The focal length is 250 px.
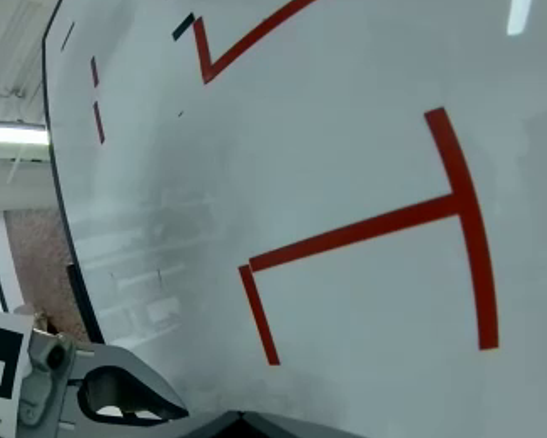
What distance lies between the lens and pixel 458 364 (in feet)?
0.359

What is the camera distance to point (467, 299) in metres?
0.111

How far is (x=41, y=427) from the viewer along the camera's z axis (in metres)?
0.093

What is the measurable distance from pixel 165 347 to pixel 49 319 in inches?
226.09

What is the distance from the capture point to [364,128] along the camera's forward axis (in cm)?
13.6

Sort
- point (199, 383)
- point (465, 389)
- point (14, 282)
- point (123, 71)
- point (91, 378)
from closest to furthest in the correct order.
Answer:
point (465, 389) → point (91, 378) → point (199, 383) → point (123, 71) → point (14, 282)

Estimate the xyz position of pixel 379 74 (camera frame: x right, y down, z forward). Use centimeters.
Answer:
(5.6, -7.8, 13.0)

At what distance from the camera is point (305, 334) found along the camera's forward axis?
0.518 feet

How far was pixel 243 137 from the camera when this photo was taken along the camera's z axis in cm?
17.6

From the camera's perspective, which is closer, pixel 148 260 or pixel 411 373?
pixel 411 373

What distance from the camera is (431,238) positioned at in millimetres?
121

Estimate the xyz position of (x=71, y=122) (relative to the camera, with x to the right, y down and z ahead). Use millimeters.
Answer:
(-312, -173, 341)

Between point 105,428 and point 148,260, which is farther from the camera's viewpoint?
point 148,260

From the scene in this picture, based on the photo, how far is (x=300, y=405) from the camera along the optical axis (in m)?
0.161

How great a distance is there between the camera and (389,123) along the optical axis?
129mm

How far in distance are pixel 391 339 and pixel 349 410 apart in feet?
0.211

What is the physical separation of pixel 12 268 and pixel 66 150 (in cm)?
545.3

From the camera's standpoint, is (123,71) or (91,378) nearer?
(91,378)

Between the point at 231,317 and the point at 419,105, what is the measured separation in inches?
7.37

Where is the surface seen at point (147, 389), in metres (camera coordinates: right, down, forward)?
(-0.106, 0.139, 0.164)

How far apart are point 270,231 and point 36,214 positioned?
5.256 meters

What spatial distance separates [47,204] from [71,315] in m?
2.207

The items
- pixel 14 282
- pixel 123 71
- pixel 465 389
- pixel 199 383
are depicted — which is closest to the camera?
pixel 465 389
